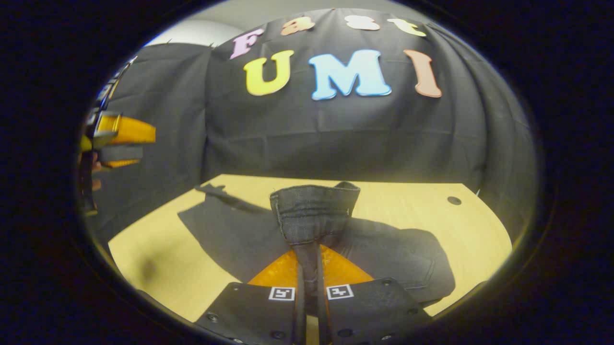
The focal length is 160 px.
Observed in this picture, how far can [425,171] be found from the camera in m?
0.616

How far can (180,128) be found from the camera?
0.843m

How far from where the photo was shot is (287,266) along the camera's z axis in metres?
0.099

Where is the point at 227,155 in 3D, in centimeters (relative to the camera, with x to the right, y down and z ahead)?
(-60.4, -17.7, 103.3)

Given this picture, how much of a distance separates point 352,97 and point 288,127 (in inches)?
14.93

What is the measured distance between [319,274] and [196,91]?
159.2 cm

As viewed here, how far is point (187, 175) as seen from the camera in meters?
0.954

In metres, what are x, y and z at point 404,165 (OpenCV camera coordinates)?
(0.469, -0.065, 0.644)

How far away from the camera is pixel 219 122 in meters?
0.964

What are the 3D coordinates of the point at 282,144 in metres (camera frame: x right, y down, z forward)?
(-0.141, -0.200, 0.830)

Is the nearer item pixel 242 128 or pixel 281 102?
pixel 281 102

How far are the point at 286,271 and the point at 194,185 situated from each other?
4.290 ft

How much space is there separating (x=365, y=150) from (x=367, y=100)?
277 mm

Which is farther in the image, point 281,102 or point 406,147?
point 281,102

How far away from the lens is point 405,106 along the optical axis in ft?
1.774

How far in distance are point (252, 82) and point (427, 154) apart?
1.127 m

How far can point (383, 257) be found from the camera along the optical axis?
0.670ft

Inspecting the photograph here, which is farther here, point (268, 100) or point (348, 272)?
point (268, 100)

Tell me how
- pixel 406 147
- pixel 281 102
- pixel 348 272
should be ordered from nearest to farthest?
1. pixel 348 272
2. pixel 406 147
3. pixel 281 102

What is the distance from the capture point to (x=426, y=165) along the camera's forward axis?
60.5cm

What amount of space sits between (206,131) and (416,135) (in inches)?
57.99

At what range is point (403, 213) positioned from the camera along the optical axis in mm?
350

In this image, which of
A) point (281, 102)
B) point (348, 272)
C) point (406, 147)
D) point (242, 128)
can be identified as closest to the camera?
point (348, 272)
